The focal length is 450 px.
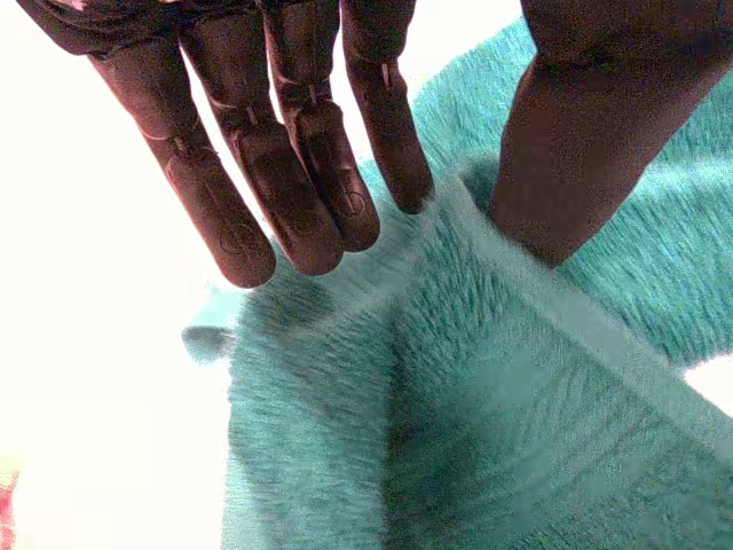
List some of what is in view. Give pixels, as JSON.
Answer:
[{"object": "towel", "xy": [515, 401]}]

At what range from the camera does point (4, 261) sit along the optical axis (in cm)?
49.4
